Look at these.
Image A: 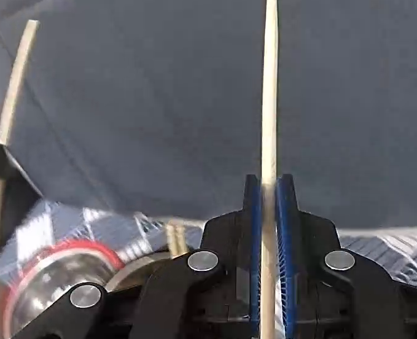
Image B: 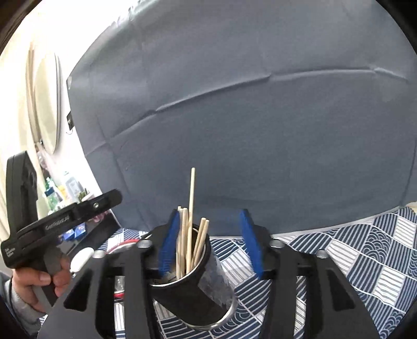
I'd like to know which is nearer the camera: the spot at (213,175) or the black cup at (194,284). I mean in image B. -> black cup at (194,284)
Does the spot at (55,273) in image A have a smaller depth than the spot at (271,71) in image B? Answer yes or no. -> no
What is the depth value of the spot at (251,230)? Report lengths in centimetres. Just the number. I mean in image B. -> 9.2
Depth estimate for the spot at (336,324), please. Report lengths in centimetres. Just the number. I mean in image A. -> 6.9
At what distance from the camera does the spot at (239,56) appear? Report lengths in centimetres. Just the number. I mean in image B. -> 19.3
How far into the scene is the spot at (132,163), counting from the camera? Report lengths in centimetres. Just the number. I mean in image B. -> 36.0
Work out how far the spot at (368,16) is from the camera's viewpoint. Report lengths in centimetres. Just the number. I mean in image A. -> 20.1
